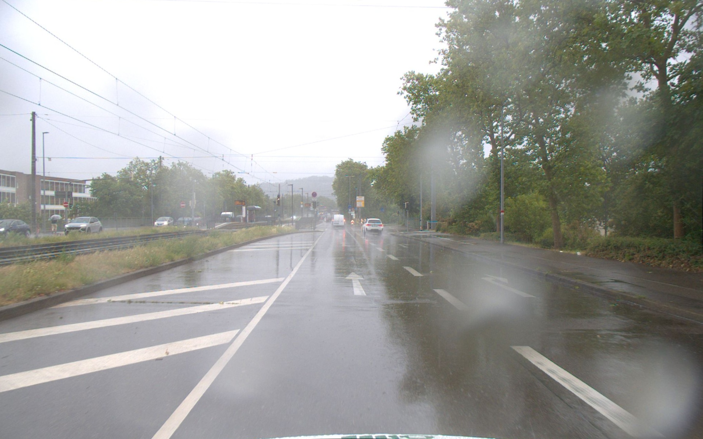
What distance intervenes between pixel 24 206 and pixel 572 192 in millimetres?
65075

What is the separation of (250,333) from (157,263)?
885 cm

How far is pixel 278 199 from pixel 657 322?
53.7 m

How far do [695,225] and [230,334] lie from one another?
15.8 m

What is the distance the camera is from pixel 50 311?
9.27 meters

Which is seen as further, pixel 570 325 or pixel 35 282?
pixel 35 282

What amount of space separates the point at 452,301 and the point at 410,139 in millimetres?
35218

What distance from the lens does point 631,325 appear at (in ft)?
28.7

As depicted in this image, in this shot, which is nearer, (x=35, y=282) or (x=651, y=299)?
(x=35, y=282)

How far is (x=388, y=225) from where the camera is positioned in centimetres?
5438

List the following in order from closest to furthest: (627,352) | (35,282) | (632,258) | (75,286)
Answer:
(627,352) < (35,282) < (75,286) < (632,258)

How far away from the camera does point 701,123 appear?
1343 centimetres

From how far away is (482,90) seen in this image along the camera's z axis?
26846 millimetres

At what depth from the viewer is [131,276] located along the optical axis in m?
13.4

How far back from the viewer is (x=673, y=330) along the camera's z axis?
8.39 metres

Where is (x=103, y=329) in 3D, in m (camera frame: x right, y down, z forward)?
(-3.45, 1.47, 8.02)

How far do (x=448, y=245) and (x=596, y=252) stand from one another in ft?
33.9

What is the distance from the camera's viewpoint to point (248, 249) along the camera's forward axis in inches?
1013

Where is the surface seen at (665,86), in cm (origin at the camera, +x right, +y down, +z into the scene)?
(803, -321, 1542)

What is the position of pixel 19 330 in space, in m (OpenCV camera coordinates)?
(-4.50, 1.46, 7.89)

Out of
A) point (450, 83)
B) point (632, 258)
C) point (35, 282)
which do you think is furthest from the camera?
point (450, 83)

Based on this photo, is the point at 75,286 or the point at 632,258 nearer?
the point at 75,286

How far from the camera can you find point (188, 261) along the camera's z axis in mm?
18482
